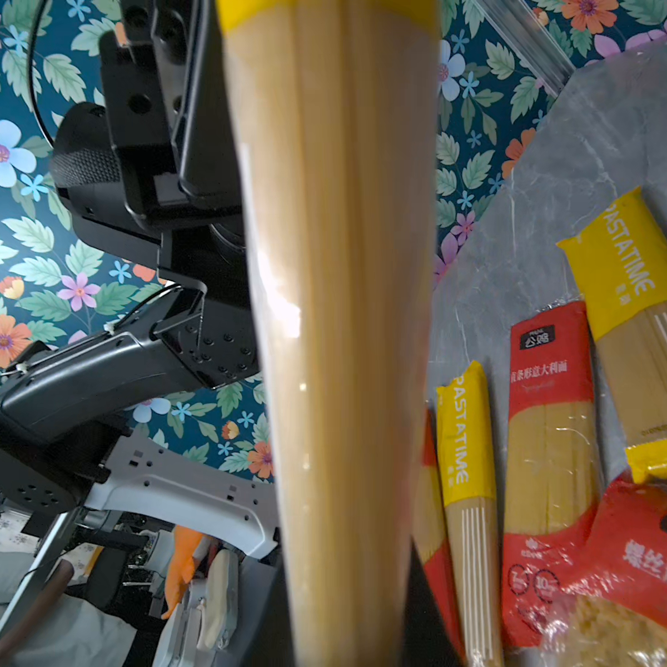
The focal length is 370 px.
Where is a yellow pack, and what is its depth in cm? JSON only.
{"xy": [464, 424], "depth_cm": 43.6}
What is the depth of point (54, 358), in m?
0.301
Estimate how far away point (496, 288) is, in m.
0.546
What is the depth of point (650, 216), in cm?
37.1
